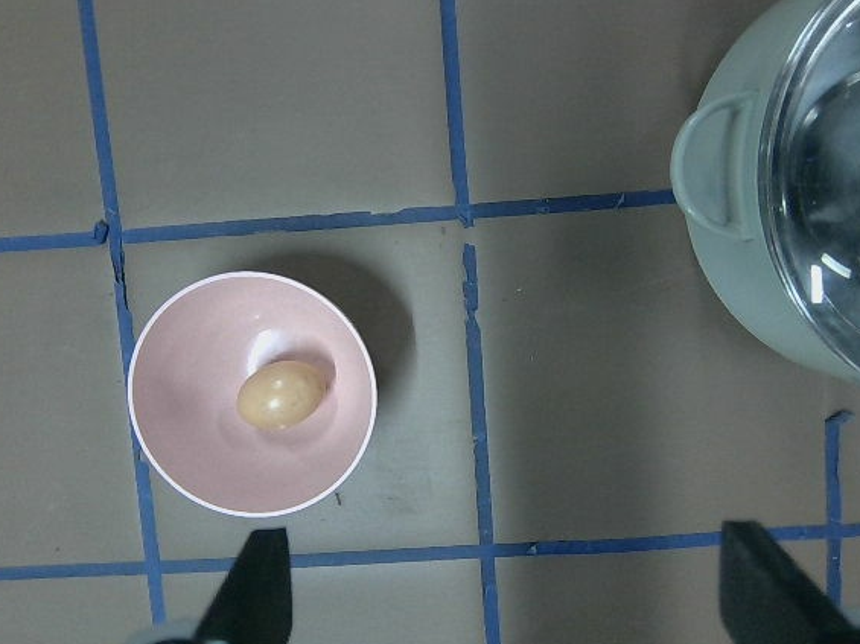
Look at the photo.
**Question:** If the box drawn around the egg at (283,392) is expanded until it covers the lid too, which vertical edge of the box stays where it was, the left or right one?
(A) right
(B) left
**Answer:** (B) left

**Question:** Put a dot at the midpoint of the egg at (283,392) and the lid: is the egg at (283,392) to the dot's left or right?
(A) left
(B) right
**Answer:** (A) left

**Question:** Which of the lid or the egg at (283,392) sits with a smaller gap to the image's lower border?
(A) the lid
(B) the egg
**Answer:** (B) the egg

